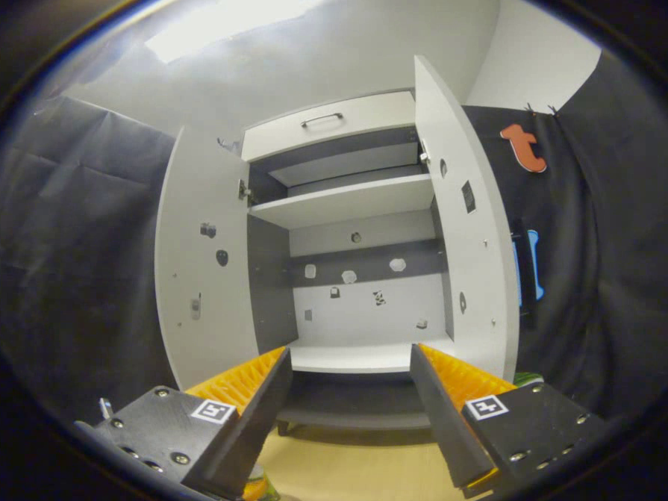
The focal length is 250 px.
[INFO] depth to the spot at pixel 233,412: 6.6 cm
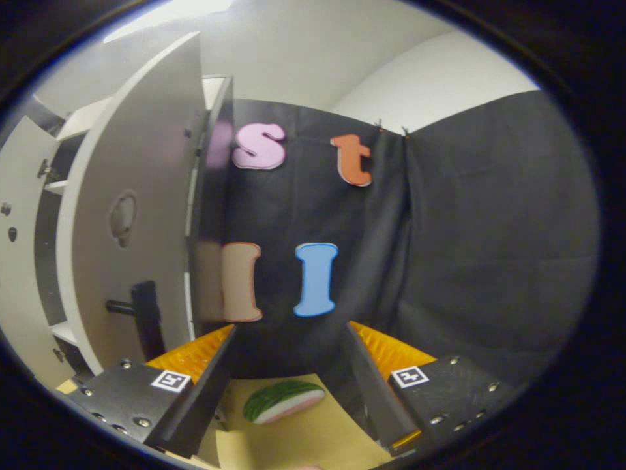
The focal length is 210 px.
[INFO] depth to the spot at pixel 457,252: 66.1 cm
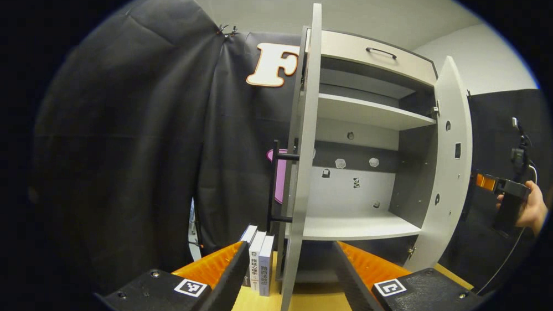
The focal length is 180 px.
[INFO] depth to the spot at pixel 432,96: 41.1 cm
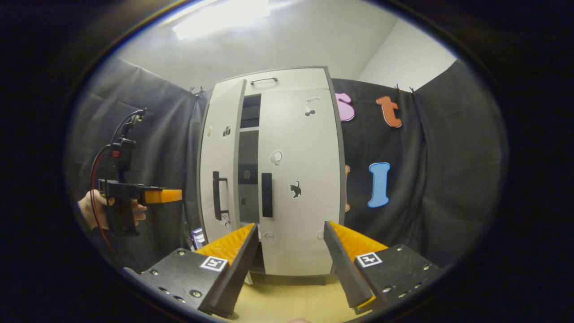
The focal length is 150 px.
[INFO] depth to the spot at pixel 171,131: 65.1 cm
